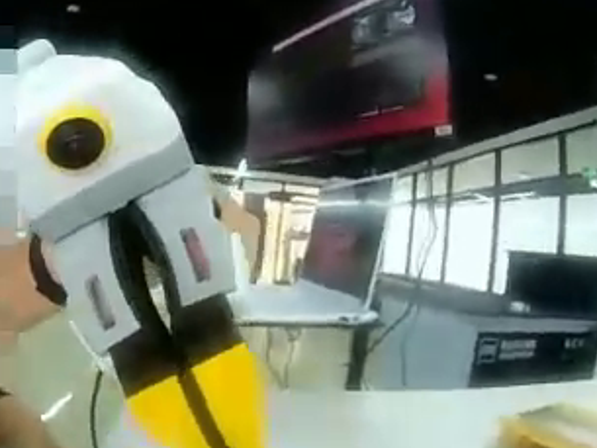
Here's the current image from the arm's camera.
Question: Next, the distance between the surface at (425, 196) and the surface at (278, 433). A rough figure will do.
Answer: 527 cm

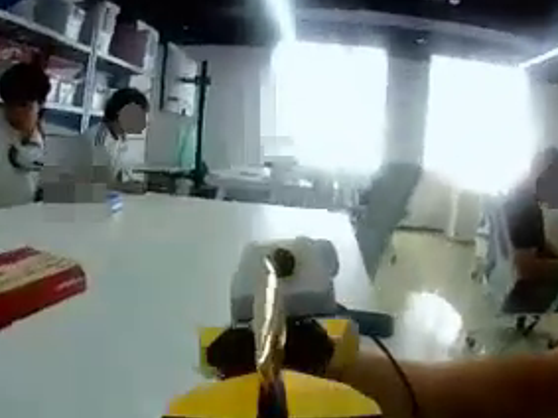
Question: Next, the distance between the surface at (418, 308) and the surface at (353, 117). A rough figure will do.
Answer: 286 cm

